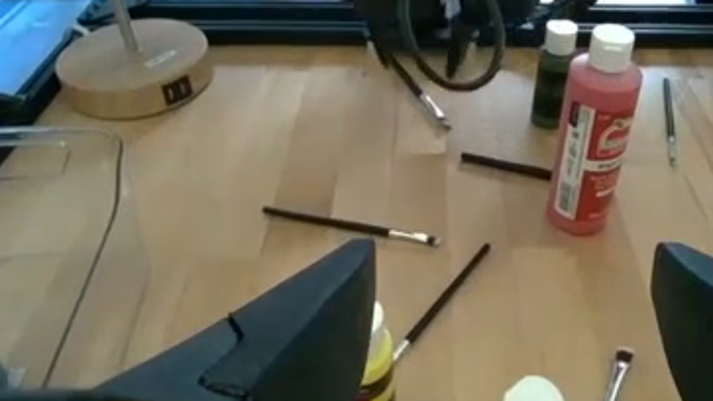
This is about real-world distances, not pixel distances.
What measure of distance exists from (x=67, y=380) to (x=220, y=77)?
0.346 metres

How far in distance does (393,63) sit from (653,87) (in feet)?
0.899

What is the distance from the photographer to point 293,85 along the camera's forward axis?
0.658 metres

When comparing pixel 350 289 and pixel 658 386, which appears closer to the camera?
pixel 350 289

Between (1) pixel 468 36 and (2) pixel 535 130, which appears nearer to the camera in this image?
(1) pixel 468 36

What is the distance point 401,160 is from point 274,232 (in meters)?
0.129

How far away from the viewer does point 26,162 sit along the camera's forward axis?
59.4 cm

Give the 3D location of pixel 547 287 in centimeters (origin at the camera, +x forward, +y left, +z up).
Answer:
(44.5, -13.7, -6.3)

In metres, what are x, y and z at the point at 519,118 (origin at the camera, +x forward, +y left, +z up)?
(0.593, -0.157, 0.078)

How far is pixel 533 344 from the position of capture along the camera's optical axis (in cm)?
41.3

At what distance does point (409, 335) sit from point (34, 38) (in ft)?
1.731

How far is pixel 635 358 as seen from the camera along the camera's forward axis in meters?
0.397

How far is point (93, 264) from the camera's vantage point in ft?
1.634

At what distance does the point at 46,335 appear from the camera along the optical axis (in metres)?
0.456

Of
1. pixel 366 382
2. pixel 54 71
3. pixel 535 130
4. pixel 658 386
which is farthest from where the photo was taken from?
pixel 54 71

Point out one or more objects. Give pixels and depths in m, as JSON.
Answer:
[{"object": "red bottle", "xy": [600, 138], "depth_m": 0.413}]

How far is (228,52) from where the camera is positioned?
71.5 cm

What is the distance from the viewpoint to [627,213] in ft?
1.615
